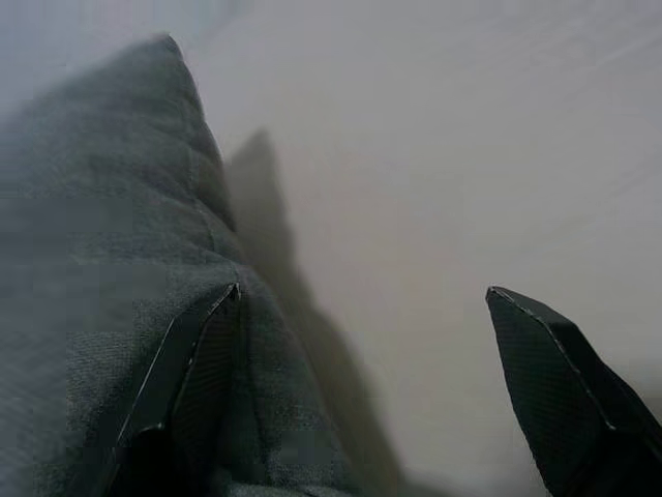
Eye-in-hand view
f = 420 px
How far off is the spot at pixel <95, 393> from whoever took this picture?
8.2 centimeters
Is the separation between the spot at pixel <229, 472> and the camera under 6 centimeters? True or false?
false
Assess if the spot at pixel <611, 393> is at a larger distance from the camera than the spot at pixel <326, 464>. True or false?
false
